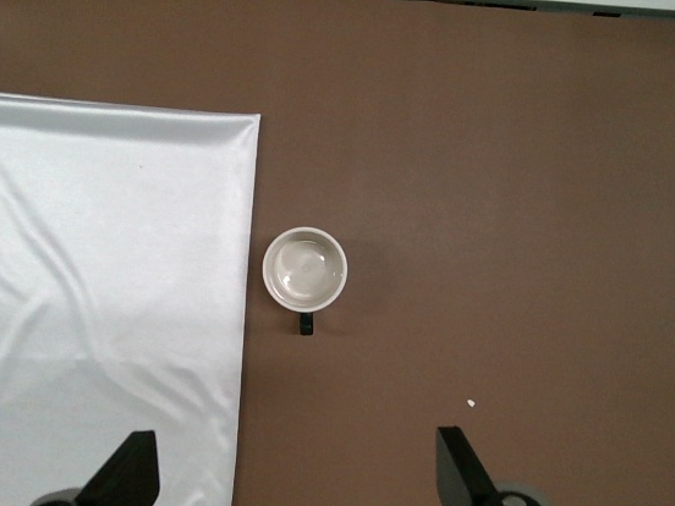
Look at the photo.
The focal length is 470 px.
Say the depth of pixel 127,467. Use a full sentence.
Along the camera's viewing axis, pixel 127,467 is 124 mm out.

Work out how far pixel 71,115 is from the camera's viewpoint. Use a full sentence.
Seen from the camera, pixel 71,115 lies at a depth of 597 mm.

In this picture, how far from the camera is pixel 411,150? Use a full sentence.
From the viewpoint of this photo, pixel 411,150 is 621 mm away.

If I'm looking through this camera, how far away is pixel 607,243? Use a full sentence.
The range from the camera to pixel 607,243 is 630 mm.

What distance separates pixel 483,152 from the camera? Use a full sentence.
Along the camera's viewing axis, pixel 483,152 is 626 mm out.

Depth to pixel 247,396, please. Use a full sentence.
Pixel 247,396 sits 604 mm from the camera.

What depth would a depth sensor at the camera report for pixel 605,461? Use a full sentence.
The distance between the lens and pixel 605,461 is 623 mm.

